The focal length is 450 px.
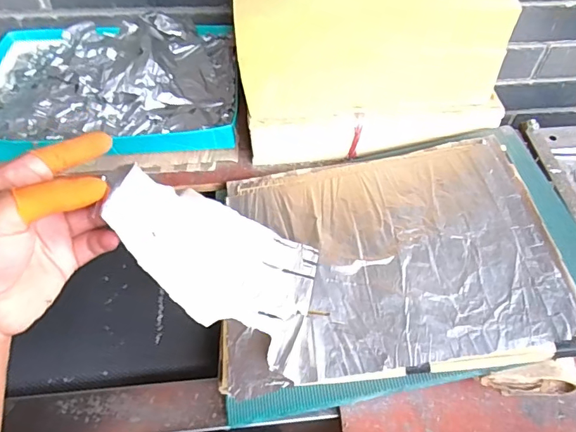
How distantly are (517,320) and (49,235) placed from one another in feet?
1.09

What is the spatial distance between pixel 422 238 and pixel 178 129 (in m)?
0.30

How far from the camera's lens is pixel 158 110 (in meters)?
0.53

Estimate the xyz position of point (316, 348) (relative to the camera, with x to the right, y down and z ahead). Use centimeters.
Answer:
(2.2, 10.1, 34.2)

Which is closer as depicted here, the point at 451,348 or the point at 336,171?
the point at 451,348

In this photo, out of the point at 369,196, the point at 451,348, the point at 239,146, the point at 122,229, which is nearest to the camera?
the point at 122,229

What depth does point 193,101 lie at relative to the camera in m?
0.54

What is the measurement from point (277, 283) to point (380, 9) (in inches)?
10.40

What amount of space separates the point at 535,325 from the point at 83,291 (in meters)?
0.39

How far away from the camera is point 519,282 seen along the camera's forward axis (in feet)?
1.12

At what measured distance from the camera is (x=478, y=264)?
1.179 ft

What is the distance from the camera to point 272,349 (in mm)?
336

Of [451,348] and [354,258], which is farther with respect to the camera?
[354,258]

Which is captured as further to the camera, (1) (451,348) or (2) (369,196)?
(2) (369,196)

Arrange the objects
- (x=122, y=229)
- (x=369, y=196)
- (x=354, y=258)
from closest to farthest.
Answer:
(x=122, y=229), (x=354, y=258), (x=369, y=196)

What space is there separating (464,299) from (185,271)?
211mm

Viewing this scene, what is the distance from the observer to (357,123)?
18.59 inches

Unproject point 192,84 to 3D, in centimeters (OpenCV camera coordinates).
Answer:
(-11.2, -15.6, 55.1)

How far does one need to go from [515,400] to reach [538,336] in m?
0.07

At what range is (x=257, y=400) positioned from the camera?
0.33 m

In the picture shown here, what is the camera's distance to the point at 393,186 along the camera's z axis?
1.392ft

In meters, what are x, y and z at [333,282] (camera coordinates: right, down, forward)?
(0.038, 0.056, 0.372)

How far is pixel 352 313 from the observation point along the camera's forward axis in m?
0.35
